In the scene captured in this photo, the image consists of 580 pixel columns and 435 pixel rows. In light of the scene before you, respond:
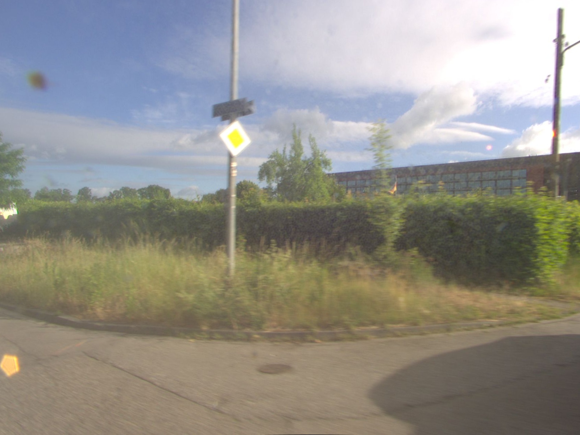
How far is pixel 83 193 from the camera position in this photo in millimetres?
20955

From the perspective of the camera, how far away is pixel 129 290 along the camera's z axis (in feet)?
19.9

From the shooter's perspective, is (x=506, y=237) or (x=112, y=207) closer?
(x=506, y=237)

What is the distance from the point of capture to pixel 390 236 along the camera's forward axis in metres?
7.04

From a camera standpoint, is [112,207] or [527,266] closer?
[527,266]

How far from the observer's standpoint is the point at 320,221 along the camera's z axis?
35.5 feet

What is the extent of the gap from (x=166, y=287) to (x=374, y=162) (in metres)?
4.64

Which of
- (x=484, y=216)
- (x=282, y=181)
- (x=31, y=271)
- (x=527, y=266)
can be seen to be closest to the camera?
(x=31, y=271)

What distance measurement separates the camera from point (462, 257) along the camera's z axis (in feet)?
27.6

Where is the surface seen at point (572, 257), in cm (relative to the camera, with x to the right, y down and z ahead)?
(731, 101, 885)

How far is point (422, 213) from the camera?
361 inches

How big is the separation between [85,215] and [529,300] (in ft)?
65.9

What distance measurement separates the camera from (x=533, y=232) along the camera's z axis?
302 inches

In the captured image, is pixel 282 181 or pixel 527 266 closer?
pixel 527 266

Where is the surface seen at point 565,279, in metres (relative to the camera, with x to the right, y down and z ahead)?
(6.30, 1.35, 7.82)

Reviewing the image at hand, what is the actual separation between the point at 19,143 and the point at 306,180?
15.7 meters

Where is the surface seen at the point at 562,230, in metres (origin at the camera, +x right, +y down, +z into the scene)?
(6.17, 0.29, 7.76)

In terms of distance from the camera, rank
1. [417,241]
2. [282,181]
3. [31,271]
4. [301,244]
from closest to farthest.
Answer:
[31,271] → [417,241] → [301,244] → [282,181]

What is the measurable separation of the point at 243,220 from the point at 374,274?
6.30 m

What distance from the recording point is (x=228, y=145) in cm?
561

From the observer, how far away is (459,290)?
7.46 meters

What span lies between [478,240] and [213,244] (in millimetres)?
8789

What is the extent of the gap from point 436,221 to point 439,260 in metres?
0.95
